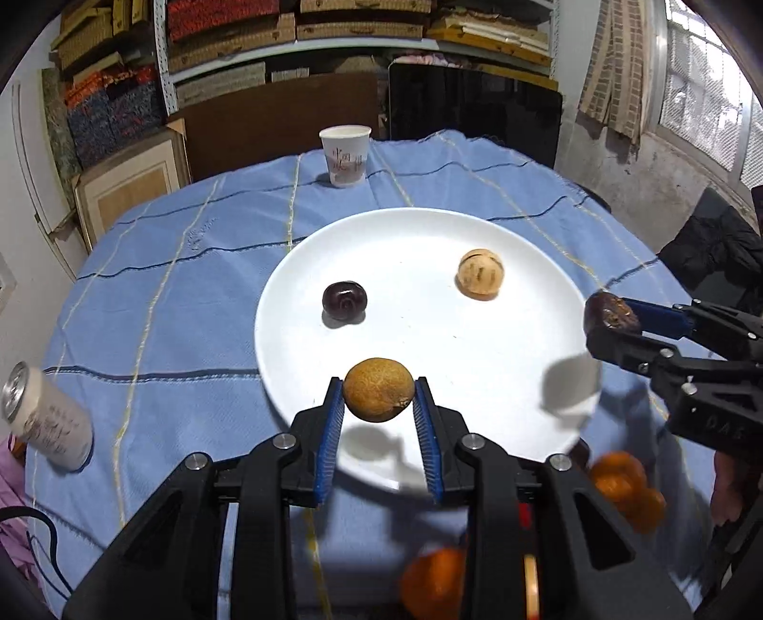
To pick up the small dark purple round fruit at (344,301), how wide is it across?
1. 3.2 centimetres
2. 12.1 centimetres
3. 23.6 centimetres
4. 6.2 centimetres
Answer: 1
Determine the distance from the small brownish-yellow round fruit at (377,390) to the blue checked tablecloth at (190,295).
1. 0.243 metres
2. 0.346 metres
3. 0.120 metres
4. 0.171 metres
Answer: 1
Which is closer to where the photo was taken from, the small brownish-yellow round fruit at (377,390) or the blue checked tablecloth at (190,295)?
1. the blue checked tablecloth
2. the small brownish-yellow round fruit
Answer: 2
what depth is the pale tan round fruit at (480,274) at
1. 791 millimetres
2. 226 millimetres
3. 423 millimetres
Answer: 2
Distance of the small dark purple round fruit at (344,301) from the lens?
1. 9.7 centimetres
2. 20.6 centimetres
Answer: 2
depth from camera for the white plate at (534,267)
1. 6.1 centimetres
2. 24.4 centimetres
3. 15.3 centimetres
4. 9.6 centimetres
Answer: 2
